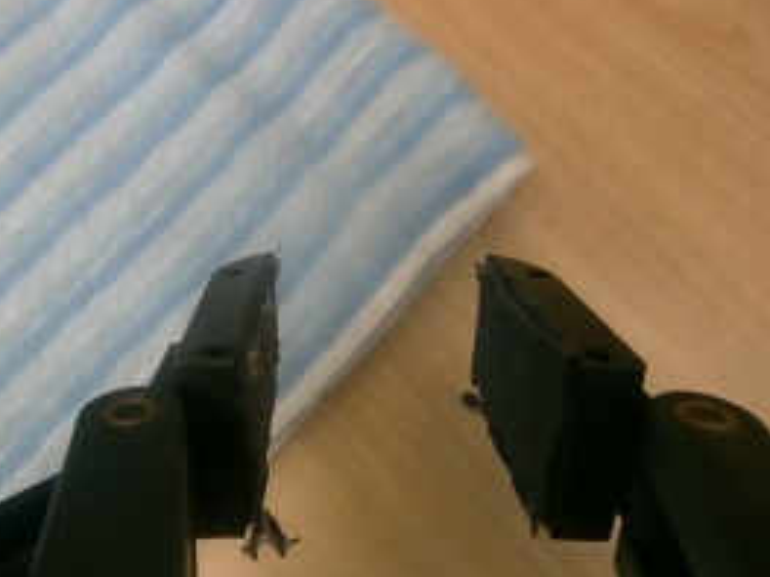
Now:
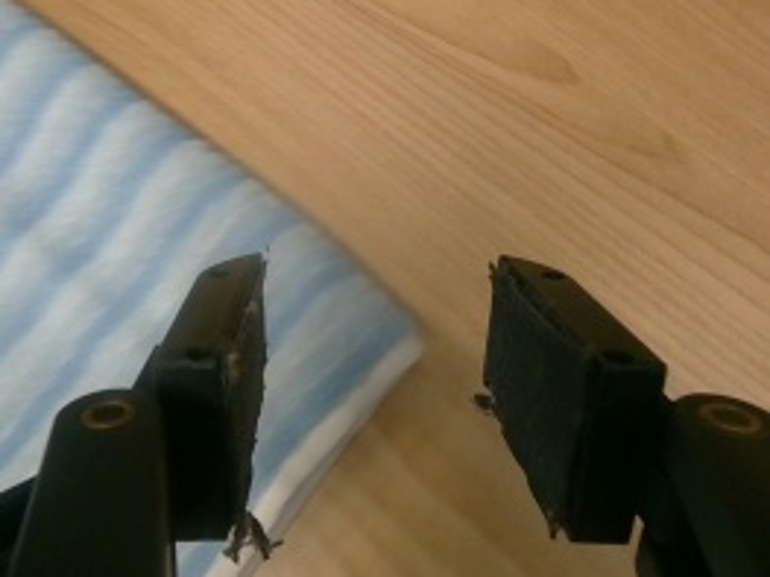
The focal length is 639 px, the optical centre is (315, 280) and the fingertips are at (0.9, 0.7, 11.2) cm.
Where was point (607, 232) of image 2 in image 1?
[684, 100]
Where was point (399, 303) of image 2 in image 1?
[516, 120]
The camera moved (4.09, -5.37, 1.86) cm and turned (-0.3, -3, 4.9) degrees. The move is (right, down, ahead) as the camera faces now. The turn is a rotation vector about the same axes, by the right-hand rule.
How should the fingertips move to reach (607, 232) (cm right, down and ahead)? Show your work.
Match in image 1: (684, 100)
Lens distortion: small
With the camera's turn undone = (684, 100) rotated by (0.3, 3, -4.9) degrees = (713, 57)
Shift in y = 57 - 232 = -175 px
Pixels from centre = 57 - 280 = -223 px
Depth = (focal length * move down - pixels from centre * move ahead) / shift = (639 * (-5.37) - (-223) * 1.86) / (-175) = (-3431.43 - (-414.78)) / (-175) = -3016.65 / (-175) = 17.2 cm
Right of the camera = (x - centre x) * depth / focal length = (607 - 315) * 17.2 / 639 = 7.9 cm
Down from the camera = (y - centre y) * depth / focal length = (232 - 280) * 17.2 / 639 = -1.3 cm
From the fingertips = (right, down, depth) - fingertips = (7.9, -1.3, 17.2) - (0.9, 0.7, 11.2) = (7.0, -2.0, 6.0) cm
Would the fingertips close on that exact spot? no
